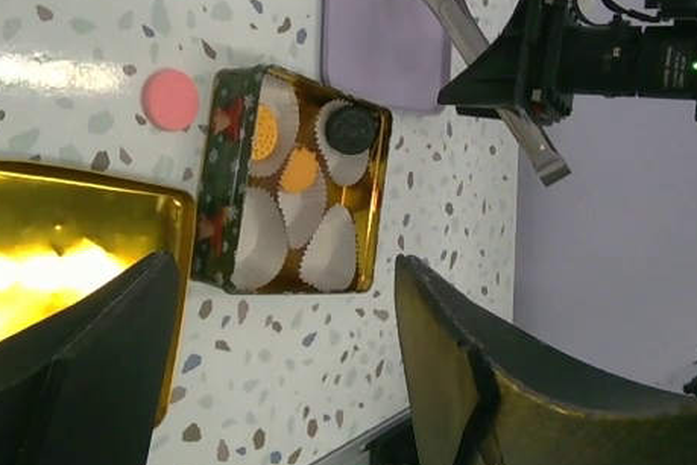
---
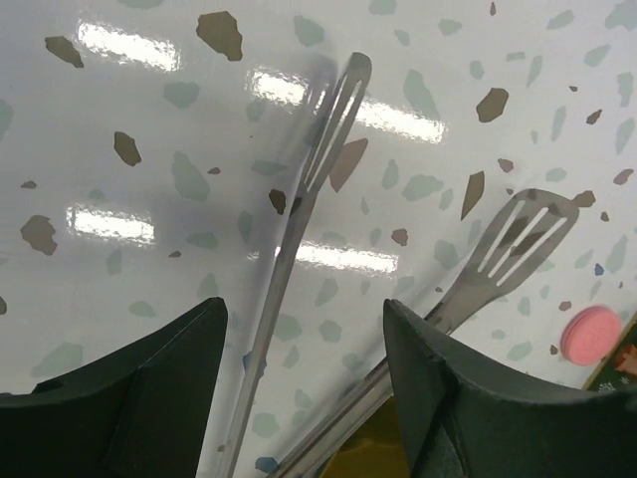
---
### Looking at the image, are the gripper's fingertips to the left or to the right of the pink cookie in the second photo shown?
left

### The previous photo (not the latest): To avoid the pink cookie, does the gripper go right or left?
right

